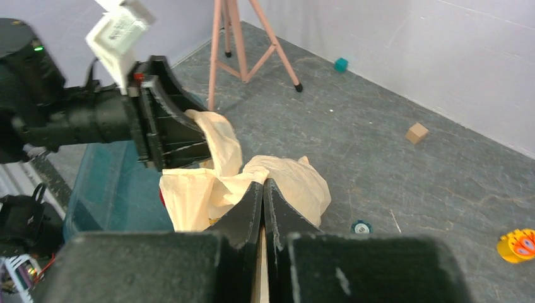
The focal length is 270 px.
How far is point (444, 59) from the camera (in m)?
0.56
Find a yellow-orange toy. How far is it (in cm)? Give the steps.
Pixel: (515, 247)
Edge pixels: (515, 230), (515, 262)
Span in the image = 262 − 230 = 32 px
Real span ≈ 5.4 cm
Depth = focal length × real span / span in the image = 270 × 5.4 / 32 = 45.6 cm
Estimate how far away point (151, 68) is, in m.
0.29
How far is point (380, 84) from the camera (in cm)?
71.4
